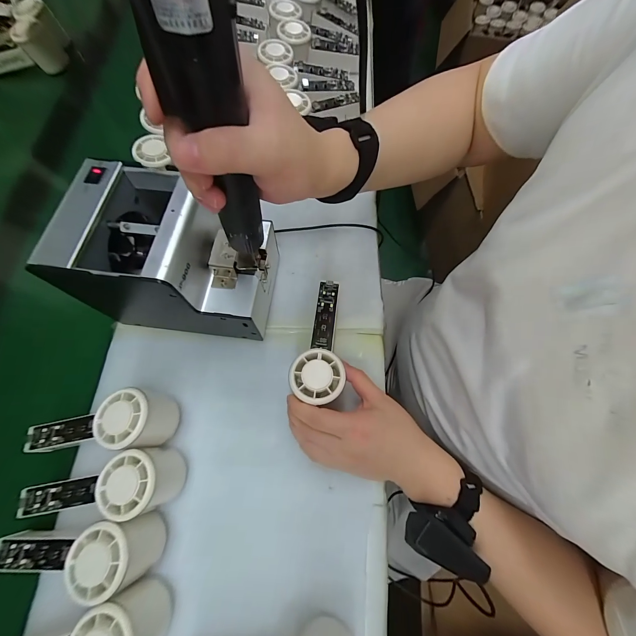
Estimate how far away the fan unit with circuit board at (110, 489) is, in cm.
29.4
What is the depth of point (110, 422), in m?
0.276
